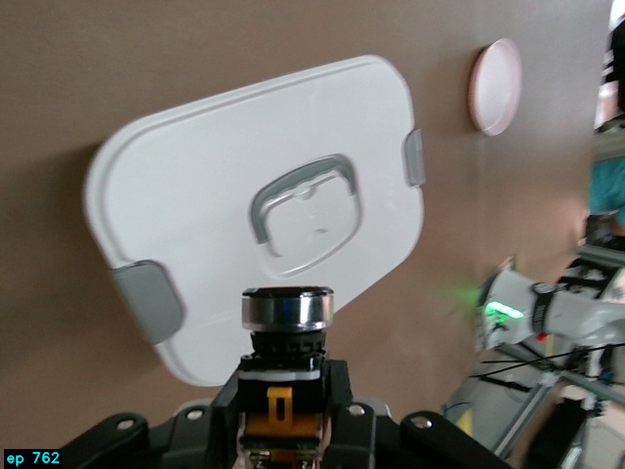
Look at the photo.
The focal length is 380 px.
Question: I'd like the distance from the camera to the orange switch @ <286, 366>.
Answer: 13.2 centimeters

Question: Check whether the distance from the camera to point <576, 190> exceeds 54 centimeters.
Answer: Yep

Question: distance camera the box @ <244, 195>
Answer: 31.3 centimeters

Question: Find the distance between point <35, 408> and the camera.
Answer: 38.1 centimeters

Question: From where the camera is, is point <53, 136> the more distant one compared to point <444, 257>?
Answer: Nope

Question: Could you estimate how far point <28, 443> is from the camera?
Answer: 38.5 centimeters

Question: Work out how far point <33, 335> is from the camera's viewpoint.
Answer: 36.7 centimeters

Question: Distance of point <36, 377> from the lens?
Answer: 37.6 centimeters

